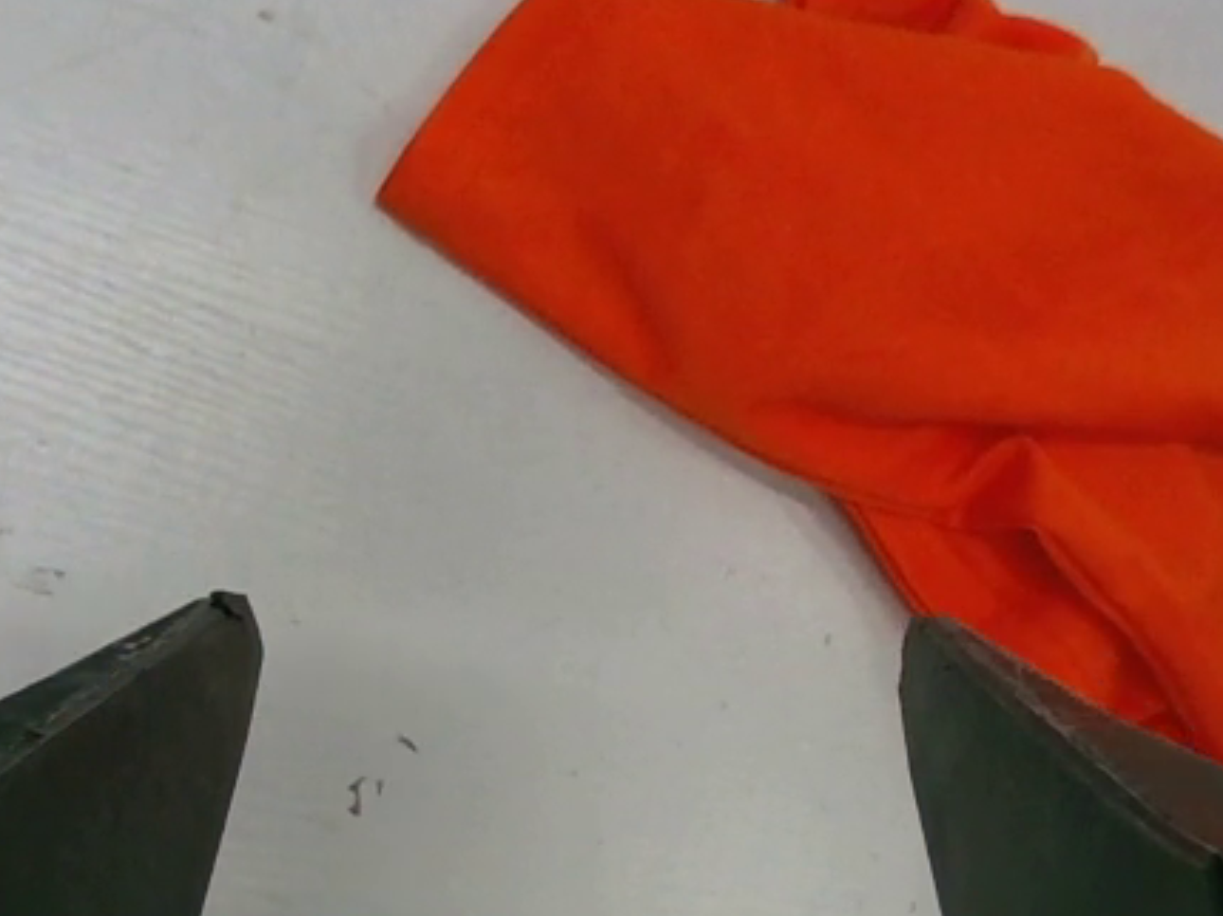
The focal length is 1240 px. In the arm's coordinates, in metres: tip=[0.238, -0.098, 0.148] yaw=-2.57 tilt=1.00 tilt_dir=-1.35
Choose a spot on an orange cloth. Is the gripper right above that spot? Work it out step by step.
Orange cloth: at (1176, 411)
Going straight down, the gripper lands at: (299, 584)
Error right in the picture ≈ 0.229 m
Error up in the picture ≈ 0.046 m
Picture right, in the arm's axes = (cos(yaw), sin(yaw)) = (cos(-2.57), sin(-2.57)) = (-0.841, -0.541)
Picture up, in the arm's axes = (-sin(yaw), cos(yaw)) = (0.541, -0.841)
Move = error right × picture right + error up × picture up = 0.229 × (-0.841, -0.541) + 0.046 × (0.541, -0.841) = (-0.168, -0.163) m
New position = tip + move = (0.238, -0.098) + (-0.168, -0.163) = (0.070, -0.261) m
Distance to move = √((-0.168)² + (-0.163)²) = 0.234 m
Lined up (within 0.02 m)? 0.234 ≥ 0.02, so no
